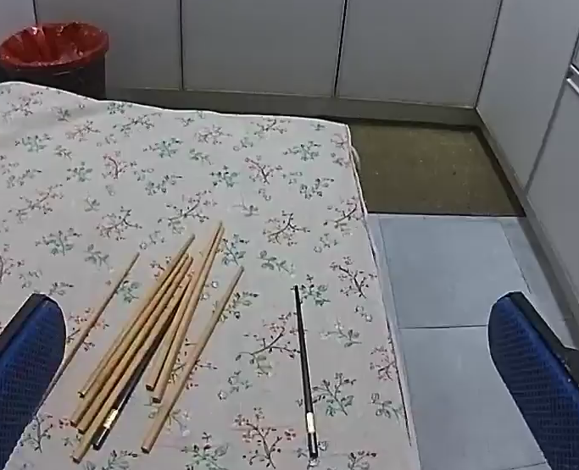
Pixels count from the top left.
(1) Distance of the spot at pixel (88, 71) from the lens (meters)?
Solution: Approximately 1.016 meters
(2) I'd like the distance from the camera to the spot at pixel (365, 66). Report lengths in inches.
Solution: Approximately 50.1 inches
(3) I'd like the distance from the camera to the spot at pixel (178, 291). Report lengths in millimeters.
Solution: Approximately 547 millimeters
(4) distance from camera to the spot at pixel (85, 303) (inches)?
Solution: Approximately 20.5 inches
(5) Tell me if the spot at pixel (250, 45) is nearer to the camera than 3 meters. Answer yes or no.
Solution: Yes
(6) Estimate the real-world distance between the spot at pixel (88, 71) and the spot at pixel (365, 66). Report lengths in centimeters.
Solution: Approximately 68.3 centimeters
